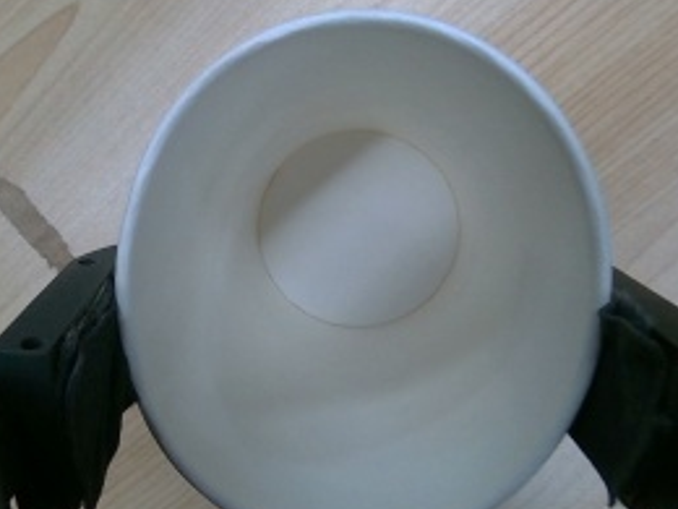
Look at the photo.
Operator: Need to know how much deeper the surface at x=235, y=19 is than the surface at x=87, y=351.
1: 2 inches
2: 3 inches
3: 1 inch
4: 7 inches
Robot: 2: 3 inches
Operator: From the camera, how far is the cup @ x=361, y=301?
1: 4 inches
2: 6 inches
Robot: 2: 6 inches
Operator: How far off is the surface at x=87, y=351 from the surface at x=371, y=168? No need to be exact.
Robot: 4 inches
